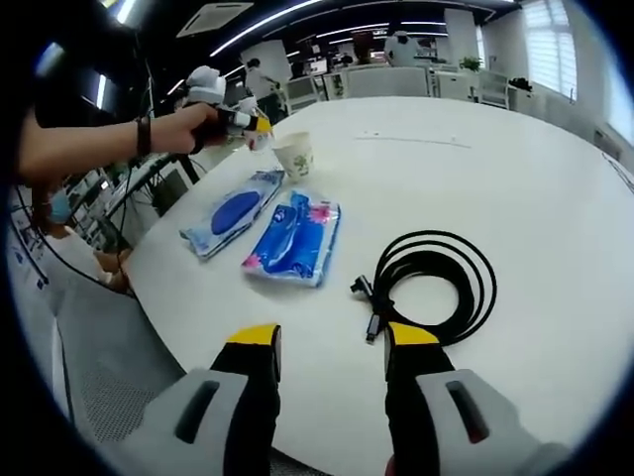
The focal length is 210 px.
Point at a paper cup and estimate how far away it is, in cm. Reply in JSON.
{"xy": [295, 156], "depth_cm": 34.0}
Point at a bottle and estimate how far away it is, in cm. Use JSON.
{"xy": [262, 135], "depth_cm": 36.7}
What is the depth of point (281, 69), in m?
3.991
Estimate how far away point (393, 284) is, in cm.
19.1
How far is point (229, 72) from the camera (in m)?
3.782
